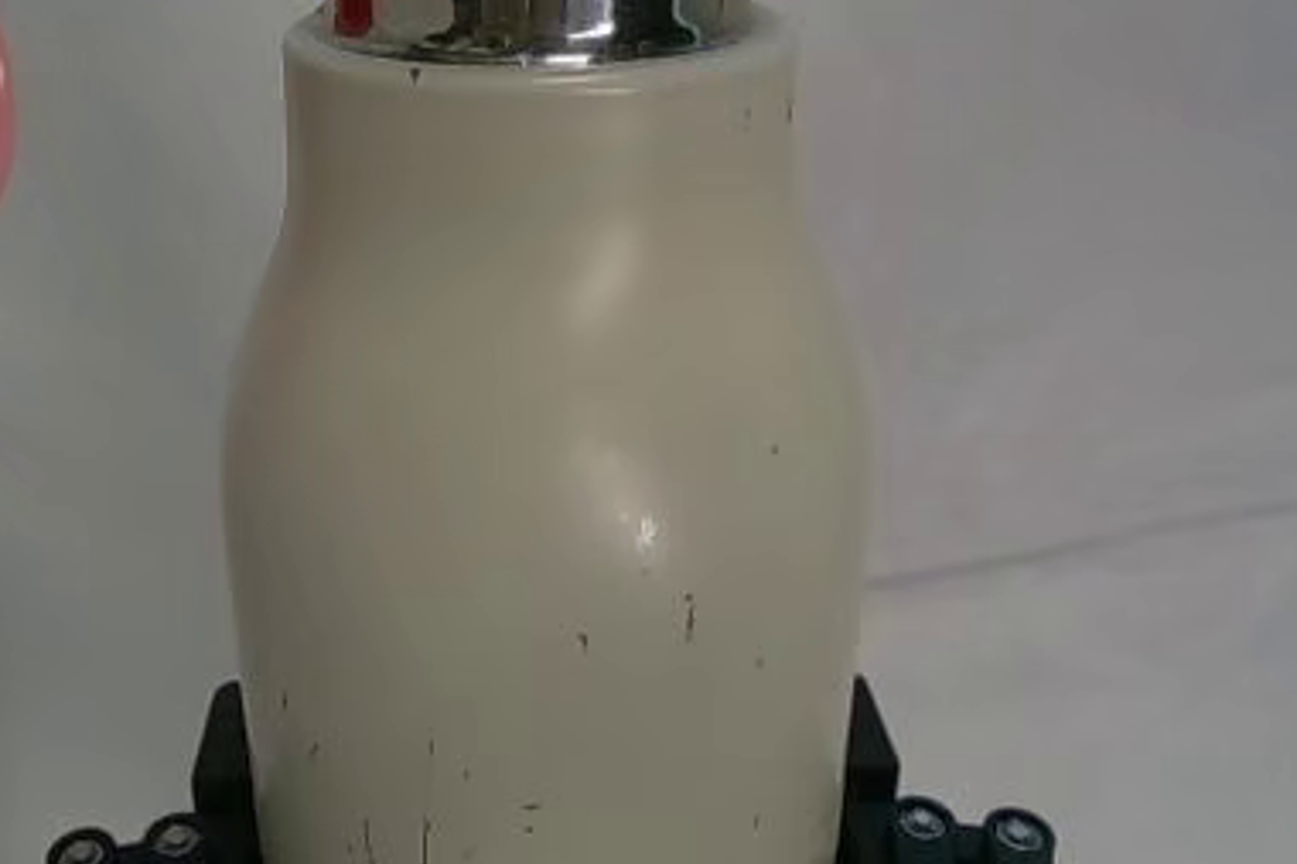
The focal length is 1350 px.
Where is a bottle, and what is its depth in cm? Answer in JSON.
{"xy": [551, 425], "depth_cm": 11.5}
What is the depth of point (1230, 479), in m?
0.45
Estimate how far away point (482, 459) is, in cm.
11.6
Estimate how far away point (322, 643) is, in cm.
12.6
